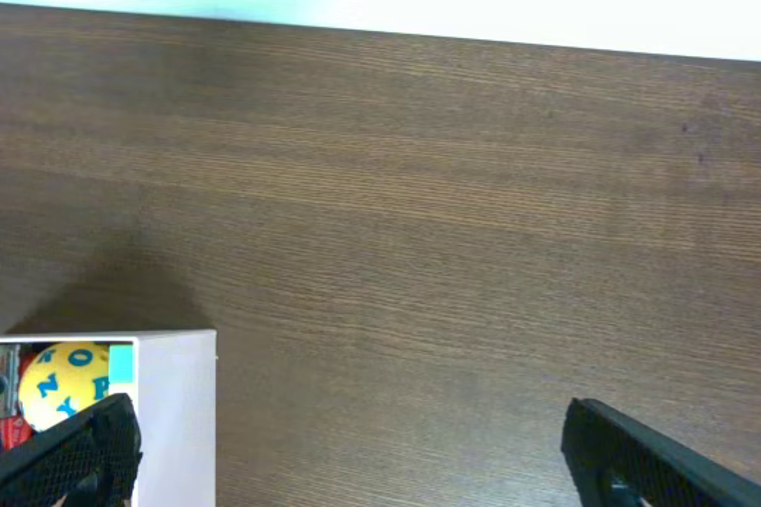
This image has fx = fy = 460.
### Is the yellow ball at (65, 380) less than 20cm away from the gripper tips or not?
no

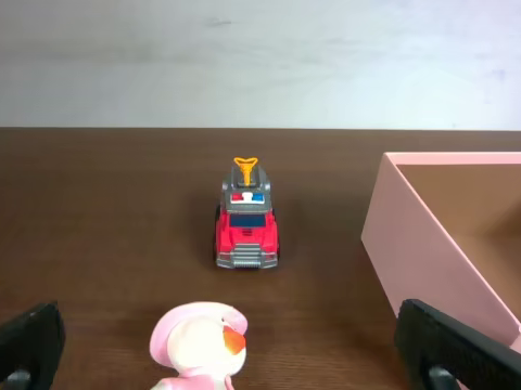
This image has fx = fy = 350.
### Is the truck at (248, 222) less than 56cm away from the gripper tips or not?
yes

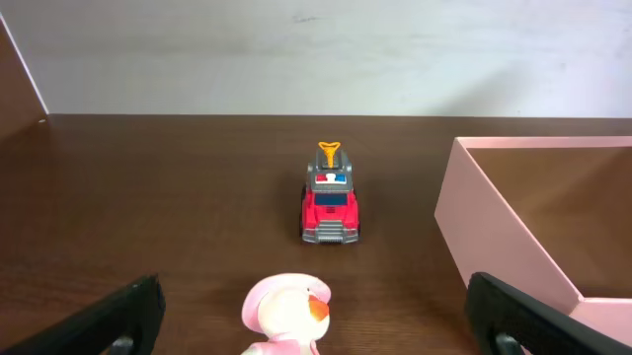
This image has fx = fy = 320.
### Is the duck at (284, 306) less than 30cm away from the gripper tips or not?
yes

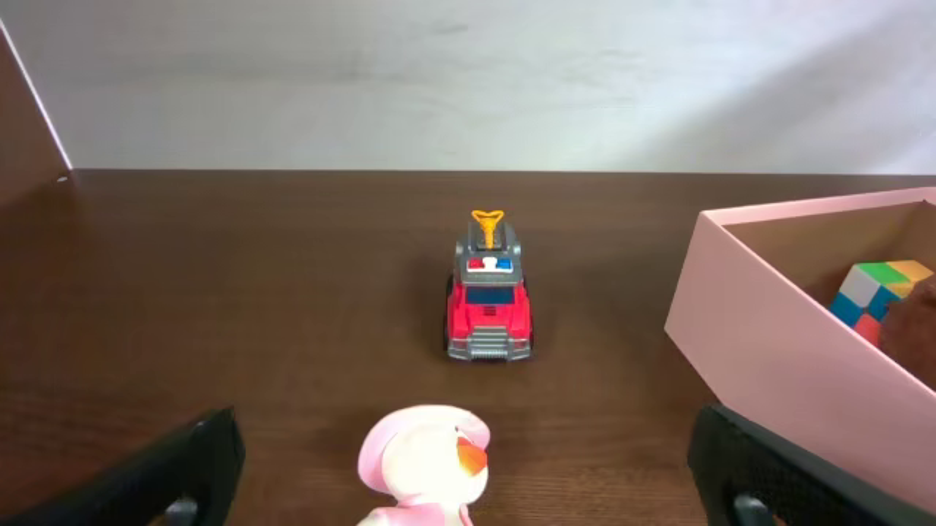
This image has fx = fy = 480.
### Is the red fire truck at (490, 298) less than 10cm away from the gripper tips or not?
no

